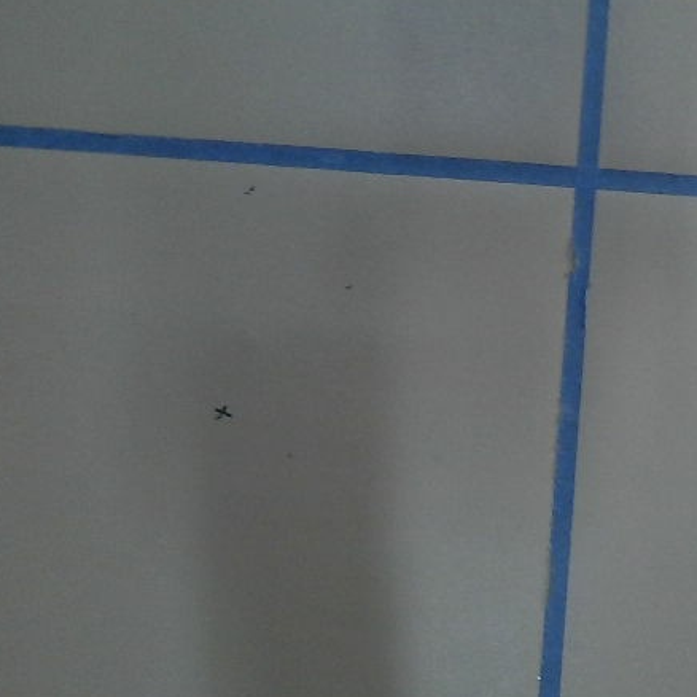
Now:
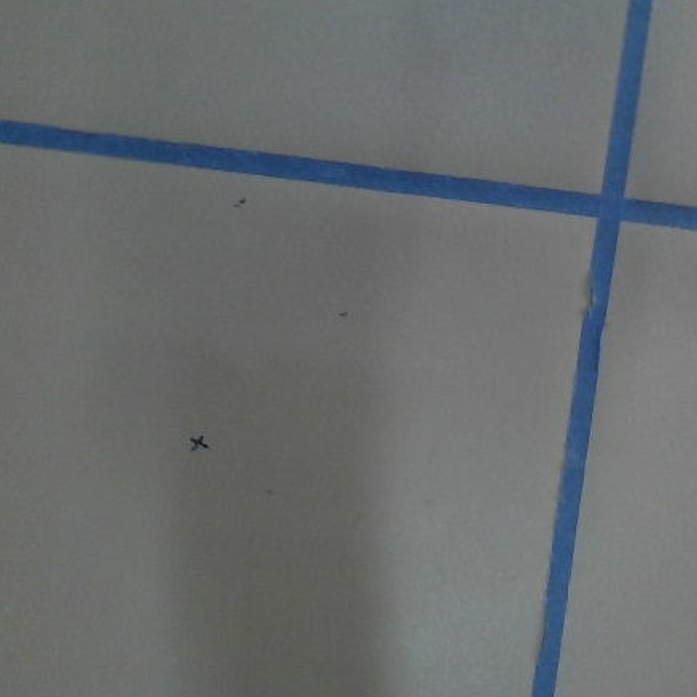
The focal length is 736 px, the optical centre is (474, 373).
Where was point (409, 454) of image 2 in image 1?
[414, 414]
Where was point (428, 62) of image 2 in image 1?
[414, 57]
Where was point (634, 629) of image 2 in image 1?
[633, 569]
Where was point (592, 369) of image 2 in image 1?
[579, 327]
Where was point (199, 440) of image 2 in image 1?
[223, 409]
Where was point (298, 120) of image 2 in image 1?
[299, 114]
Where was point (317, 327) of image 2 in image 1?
[324, 300]
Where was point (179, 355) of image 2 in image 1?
[198, 333]
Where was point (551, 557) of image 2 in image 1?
[551, 505]
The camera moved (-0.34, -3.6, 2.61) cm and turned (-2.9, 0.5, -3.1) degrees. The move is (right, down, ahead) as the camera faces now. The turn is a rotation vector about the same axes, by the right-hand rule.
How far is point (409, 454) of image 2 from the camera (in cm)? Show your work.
Match in image 1: (414, 414)
Lens distortion: small
Without the rotation = (414, 414) rotated by (2.9, -0.5, 3.1) degrees = (406, 373)
Parallax in y = 373 - 454 = -81 px
Pixels from centre = 373 - 373 = 0 px
Depth = (focal length · move down - pixels from centre · move ahead) / parallax = (736 · (-3.6) - 0 · 2.61) / (-81) = (-2649.6 - 0) / (-81) = -2649.6 / (-81) = 32.7 cm
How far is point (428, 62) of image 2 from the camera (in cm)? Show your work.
Match in image 1: (414, 57)
Lens distortion: small
Without the rotation = (414, 57) rotated by (2.9, -0.5, 3.1) degrees = (425, 9)
Parallax in y = 9 - 62 = -53 px
Pixels from centre = 9 - 373 = -364 px
Depth = (focal length · move down - pixels from centre · move ahead) / parallax = (736 · (-3.6) - (-364) · 2.61) / (-53) = (-2649.6 - (-950.04)) / (-53) = -1699.56 / (-53) = 32.1 cm
